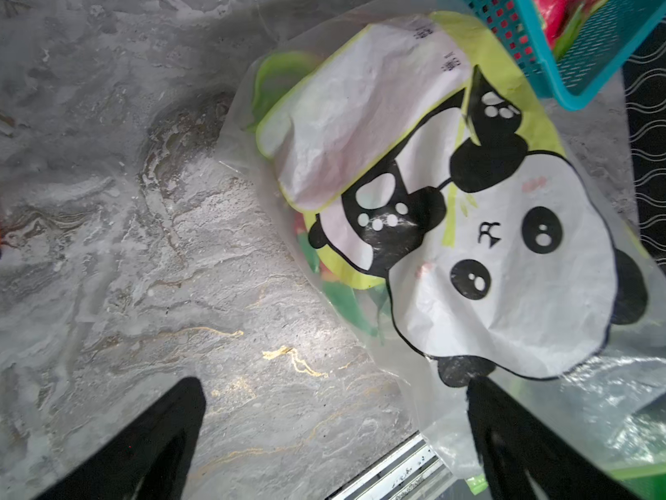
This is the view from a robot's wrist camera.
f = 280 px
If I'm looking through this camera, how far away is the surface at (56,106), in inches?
8.2 inches from the camera.
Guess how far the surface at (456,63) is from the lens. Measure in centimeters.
Roughly 18.9 centimeters.
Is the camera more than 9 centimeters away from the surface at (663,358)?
Yes
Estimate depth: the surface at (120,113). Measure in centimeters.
It's 22.1 centimeters away.
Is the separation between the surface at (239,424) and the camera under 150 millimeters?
No
